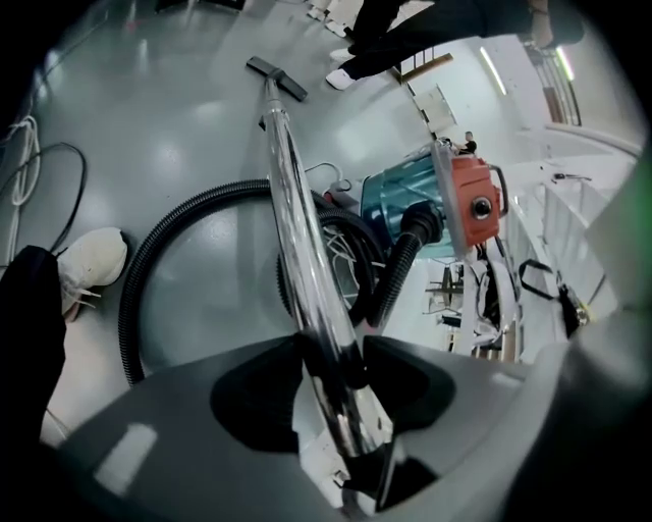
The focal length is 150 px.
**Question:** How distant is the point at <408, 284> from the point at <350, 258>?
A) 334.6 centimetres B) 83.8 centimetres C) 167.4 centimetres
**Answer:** B)

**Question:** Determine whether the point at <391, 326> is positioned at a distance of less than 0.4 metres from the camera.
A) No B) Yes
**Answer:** A)

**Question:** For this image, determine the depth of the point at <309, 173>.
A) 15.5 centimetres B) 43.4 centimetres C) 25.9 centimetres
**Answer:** B)

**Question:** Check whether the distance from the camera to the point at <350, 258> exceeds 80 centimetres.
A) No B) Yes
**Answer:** A)

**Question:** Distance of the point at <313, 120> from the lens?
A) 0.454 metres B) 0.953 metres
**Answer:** A)

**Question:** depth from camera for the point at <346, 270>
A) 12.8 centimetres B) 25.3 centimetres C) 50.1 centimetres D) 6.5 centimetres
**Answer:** C)

